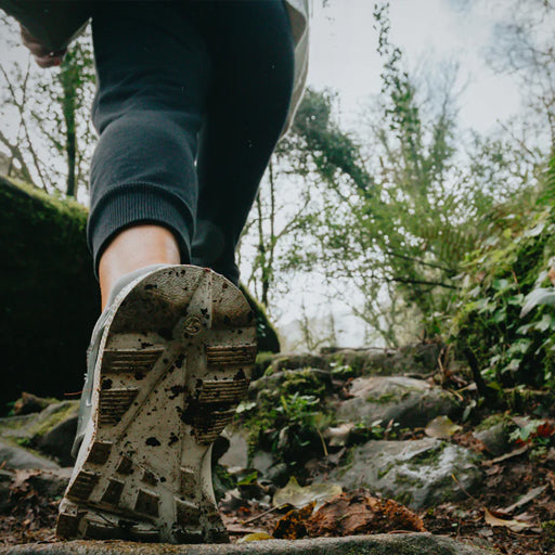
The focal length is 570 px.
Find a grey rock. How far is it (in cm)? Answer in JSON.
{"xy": [368, 361], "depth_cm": 180.0}
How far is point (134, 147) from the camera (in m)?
0.593
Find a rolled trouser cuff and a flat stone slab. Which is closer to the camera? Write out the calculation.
Rolled trouser cuff: pixel (138, 214), depth ≈ 55.7 cm
Flat stone slab: pixel (411, 470), depth ≈ 89.8 cm
Depths: 55.7 < 89.8
Closer to the camera: rolled trouser cuff
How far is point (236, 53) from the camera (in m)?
0.753
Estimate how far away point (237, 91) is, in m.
0.782
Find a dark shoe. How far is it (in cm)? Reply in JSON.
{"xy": [159, 410], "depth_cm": 51.2}
